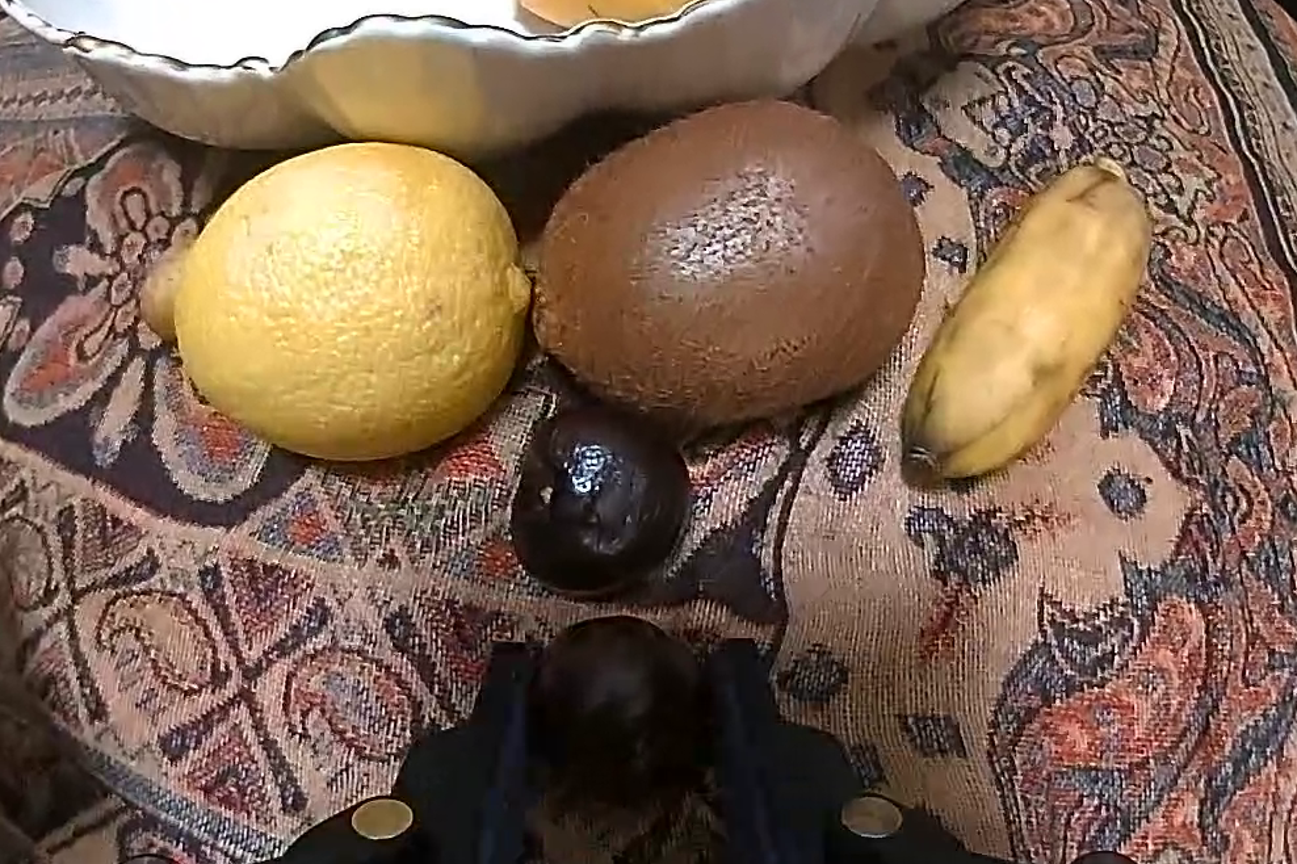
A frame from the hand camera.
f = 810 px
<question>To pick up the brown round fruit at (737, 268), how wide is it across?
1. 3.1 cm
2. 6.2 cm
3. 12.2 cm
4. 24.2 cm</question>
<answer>2. 6.2 cm</answer>
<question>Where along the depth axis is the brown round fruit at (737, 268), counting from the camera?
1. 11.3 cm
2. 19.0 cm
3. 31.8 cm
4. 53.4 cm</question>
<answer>1. 11.3 cm</answer>
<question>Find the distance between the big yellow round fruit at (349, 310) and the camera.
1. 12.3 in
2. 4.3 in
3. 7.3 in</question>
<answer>2. 4.3 in</answer>
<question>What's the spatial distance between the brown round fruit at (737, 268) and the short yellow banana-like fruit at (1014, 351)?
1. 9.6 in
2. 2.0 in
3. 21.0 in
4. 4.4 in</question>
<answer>2. 2.0 in</answer>
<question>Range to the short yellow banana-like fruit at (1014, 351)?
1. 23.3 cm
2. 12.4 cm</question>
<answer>2. 12.4 cm</answer>
